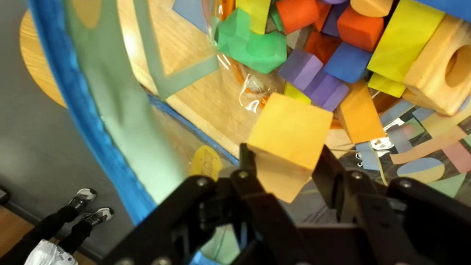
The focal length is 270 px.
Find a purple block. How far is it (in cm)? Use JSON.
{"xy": [301, 68], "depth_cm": 29.2}
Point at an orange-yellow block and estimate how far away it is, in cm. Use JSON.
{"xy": [290, 129], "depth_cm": 14.5}
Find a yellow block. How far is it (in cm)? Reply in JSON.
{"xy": [406, 41], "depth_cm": 24.4}
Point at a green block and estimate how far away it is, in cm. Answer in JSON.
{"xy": [254, 48], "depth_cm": 31.9}
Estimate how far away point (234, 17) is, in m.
0.301
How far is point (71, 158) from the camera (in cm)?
180.0
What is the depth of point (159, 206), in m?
0.101
